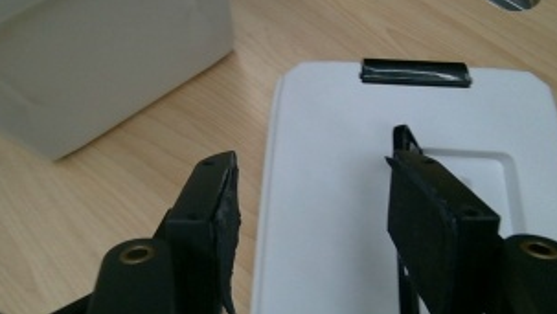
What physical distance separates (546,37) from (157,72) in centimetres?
27.9

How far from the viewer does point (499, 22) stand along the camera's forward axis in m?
0.297

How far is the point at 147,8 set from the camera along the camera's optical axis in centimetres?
20.7

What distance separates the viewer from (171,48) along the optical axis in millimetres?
243

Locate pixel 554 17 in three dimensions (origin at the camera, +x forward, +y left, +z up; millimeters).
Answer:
(296, -208, 106)

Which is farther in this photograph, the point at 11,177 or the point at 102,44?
the point at 11,177

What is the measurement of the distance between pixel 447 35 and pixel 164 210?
0.775 feet

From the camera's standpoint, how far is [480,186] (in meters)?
0.227

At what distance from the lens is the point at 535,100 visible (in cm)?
24.1

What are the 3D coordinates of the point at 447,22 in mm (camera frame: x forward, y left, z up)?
(299, -128, 101)

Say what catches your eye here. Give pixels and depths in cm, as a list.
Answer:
- lid (335, 162): 23.1 cm
- black clip (416, 72): 24.9 cm
- thin black handle (403, 140): 23.0 cm

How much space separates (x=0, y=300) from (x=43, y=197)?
2.49 inches

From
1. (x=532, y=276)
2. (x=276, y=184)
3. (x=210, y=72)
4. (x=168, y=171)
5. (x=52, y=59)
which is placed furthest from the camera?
(x=210, y=72)

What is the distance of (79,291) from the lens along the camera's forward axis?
23.4 cm

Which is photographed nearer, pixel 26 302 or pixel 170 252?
pixel 170 252

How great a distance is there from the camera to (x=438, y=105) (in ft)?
0.793

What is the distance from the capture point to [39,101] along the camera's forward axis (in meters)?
0.210

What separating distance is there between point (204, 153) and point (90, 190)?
7.6 centimetres
